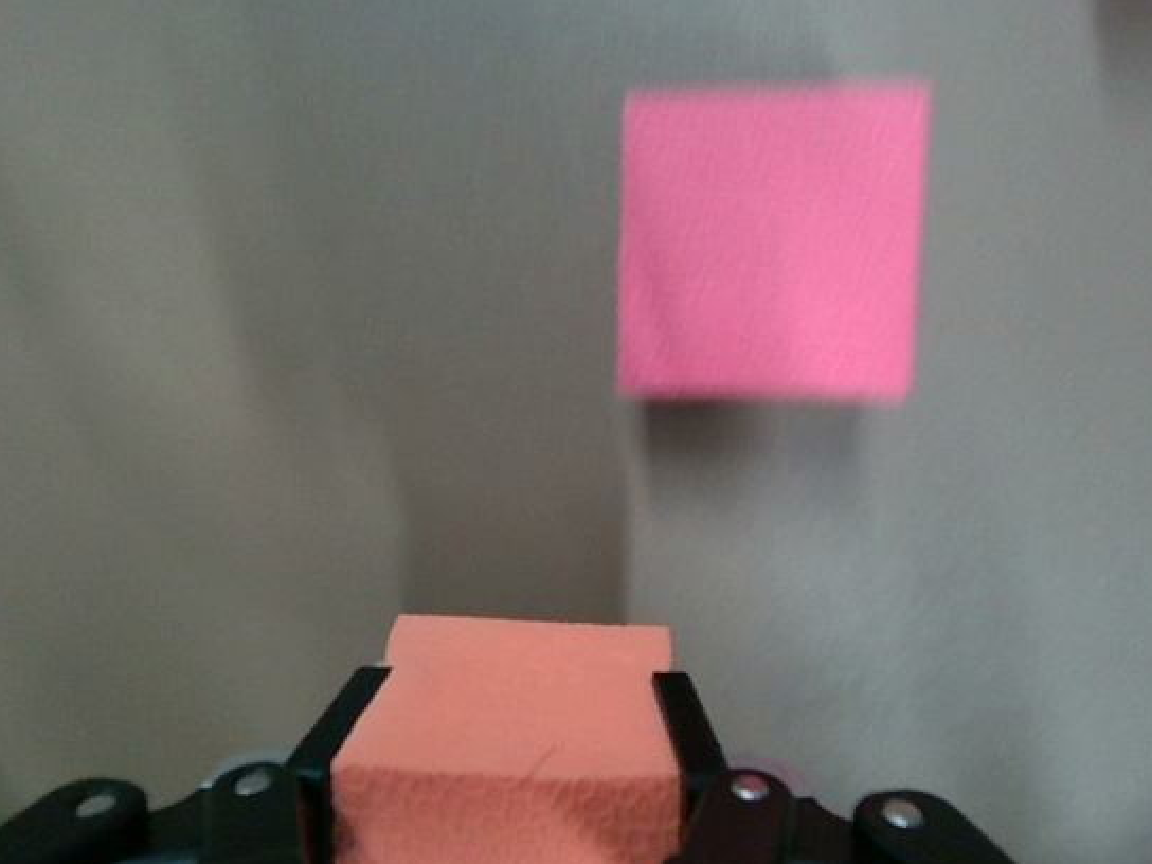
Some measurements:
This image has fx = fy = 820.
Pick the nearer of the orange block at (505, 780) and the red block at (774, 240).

the orange block

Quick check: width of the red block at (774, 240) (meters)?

0.059 meters

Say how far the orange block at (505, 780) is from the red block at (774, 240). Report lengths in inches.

4.4 inches

